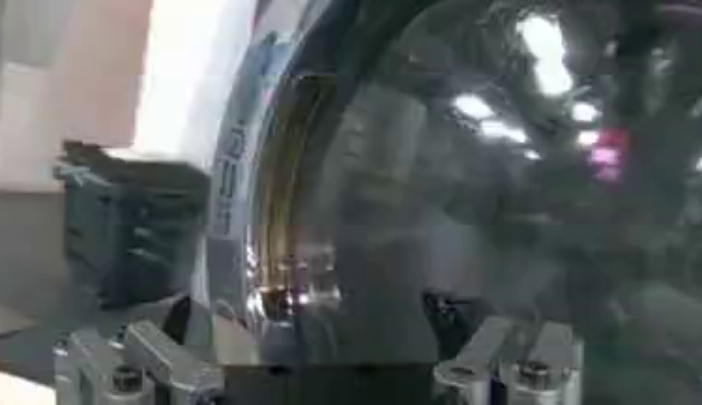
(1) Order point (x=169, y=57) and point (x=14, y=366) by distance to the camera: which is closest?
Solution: Point (x=14, y=366)
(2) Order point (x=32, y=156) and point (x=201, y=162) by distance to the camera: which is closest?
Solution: Point (x=201, y=162)
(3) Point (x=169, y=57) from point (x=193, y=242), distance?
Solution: About 2.2 feet
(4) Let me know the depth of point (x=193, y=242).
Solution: About 6.0 feet
